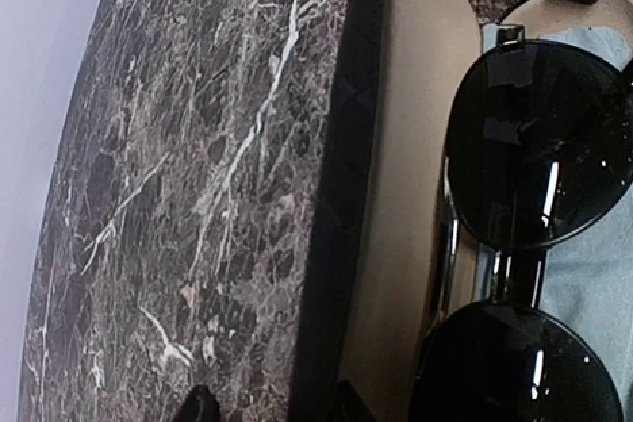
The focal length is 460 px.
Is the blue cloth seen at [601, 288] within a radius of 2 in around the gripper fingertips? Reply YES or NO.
NO
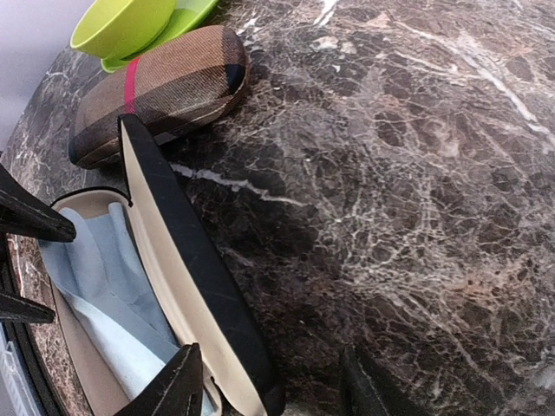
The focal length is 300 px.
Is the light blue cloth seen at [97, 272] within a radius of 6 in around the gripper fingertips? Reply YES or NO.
YES
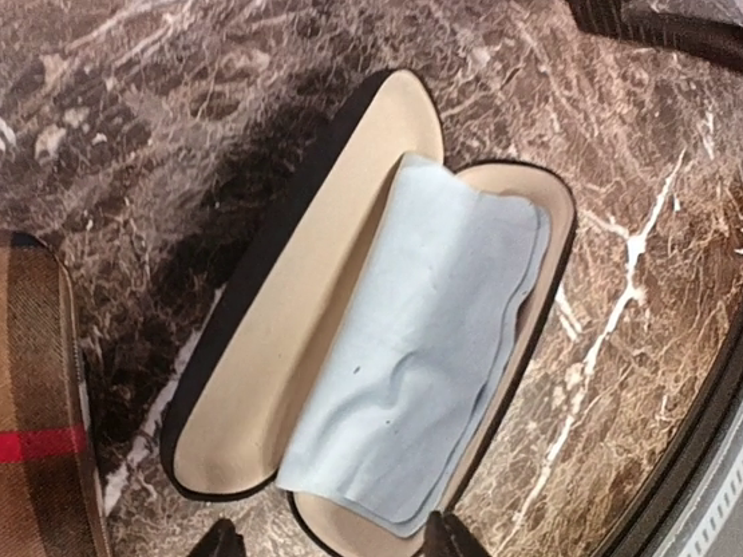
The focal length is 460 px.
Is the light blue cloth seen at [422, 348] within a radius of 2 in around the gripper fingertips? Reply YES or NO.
NO
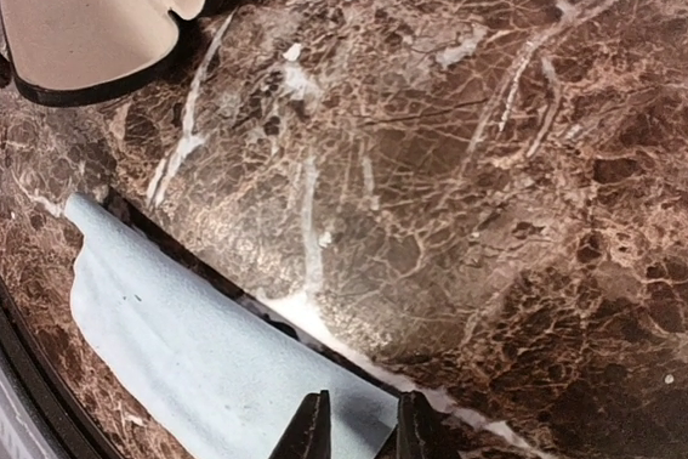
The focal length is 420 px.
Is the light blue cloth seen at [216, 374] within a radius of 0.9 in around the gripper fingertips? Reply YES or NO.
NO
